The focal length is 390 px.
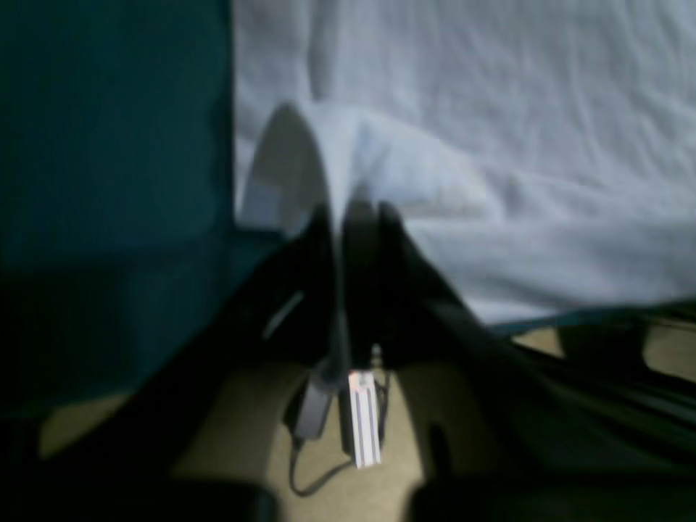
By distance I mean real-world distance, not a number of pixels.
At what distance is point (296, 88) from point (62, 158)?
3.52 inches

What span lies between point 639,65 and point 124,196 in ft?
0.862

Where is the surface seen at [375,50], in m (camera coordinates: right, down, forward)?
(0.012, -0.093, 0.174)

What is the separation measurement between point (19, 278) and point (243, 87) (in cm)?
10.5

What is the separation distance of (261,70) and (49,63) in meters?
0.072

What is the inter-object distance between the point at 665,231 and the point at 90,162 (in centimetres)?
28.0

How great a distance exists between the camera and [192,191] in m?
0.152

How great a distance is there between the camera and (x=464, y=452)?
64 millimetres

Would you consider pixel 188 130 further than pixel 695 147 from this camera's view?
No

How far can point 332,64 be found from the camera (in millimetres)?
167

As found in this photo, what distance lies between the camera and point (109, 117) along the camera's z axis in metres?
0.143

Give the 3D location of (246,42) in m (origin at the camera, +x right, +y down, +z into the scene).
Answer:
(-0.040, -0.086, 0.156)

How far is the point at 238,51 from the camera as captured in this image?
155 millimetres

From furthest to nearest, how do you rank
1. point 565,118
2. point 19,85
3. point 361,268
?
point 565,118 > point 19,85 > point 361,268

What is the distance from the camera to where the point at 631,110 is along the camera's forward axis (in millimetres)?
210

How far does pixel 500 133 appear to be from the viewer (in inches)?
7.41

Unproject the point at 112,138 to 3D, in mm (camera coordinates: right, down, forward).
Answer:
(-85, -44, 143)

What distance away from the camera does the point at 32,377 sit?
0.453 feet

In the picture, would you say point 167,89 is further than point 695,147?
No

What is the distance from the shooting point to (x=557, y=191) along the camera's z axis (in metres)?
0.196

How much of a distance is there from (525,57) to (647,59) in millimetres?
80

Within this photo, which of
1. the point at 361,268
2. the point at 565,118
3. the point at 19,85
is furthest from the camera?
the point at 565,118

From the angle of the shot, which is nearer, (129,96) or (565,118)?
(129,96)
